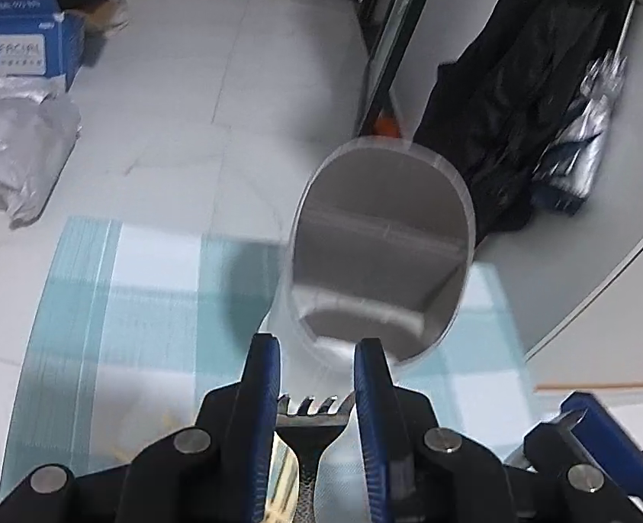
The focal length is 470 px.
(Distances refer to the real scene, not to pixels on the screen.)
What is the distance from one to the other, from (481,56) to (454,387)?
53.9cm

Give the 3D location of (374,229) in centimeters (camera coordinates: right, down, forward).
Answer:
(3.1, -1.9, 28.0)

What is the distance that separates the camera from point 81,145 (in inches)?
41.36

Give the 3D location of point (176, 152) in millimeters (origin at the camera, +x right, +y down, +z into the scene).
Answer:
(-367, -274, 1131)

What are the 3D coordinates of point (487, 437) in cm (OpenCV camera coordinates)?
(14.4, 15.3, 37.0)

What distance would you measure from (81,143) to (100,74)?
1.187ft

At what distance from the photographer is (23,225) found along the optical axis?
855mm

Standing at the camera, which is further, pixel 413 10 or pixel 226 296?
pixel 413 10

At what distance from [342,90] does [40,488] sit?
5.294 feet

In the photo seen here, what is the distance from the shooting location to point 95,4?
1.047 metres

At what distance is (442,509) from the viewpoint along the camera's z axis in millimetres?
71

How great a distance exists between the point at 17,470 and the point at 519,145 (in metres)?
0.654

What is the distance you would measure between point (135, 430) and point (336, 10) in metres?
2.261

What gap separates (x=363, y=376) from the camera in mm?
105

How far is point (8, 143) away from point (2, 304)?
1.110 feet

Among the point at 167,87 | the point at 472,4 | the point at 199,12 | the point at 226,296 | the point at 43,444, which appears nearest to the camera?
the point at 43,444

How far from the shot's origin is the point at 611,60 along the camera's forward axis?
1.596 ft

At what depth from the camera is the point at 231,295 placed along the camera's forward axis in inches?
15.52

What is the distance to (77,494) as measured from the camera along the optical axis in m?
0.068

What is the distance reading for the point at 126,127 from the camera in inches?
44.72

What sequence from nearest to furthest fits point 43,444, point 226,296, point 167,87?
point 43,444, point 226,296, point 167,87

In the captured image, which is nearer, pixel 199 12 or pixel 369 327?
pixel 369 327

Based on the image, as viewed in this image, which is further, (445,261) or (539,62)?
(539,62)
